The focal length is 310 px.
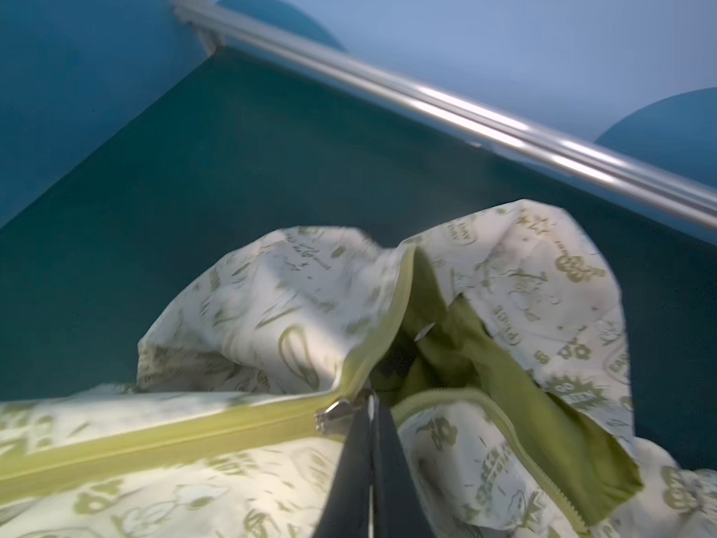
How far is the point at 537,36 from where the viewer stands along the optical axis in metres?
0.337

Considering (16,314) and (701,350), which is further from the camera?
(16,314)

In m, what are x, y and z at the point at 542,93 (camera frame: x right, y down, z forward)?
(0.234, -0.209, 0.380)

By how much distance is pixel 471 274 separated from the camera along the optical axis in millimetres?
364

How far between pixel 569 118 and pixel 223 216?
0.501 metres

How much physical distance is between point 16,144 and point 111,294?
1.042 ft

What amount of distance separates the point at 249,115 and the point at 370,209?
30.6 cm

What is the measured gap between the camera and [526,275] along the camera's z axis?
1.225ft

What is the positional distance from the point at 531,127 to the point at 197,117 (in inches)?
22.50

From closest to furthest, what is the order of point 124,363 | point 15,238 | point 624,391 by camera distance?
1. point 624,391
2. point 124,363
3. point 15,238

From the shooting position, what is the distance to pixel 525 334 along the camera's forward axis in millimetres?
376

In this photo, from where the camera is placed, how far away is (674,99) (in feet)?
1.008

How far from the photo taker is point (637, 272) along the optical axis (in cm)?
39.9

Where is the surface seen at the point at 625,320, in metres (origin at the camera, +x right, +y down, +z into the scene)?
(0.326, 0.059, 0.379)

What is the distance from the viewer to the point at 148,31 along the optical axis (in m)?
0.569

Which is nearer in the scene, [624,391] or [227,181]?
[624,391]

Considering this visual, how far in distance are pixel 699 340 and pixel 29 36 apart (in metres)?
0.998

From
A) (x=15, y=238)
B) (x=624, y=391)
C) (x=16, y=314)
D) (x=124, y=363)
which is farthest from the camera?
(x=15, y=238)

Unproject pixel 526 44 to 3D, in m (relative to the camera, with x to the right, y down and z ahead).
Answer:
(0.198, -0.248, 0.350)

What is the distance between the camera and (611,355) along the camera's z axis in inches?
13.57

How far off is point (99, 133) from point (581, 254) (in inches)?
32.18

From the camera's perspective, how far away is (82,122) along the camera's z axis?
1.851 ft

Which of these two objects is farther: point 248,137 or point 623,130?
point 248,137
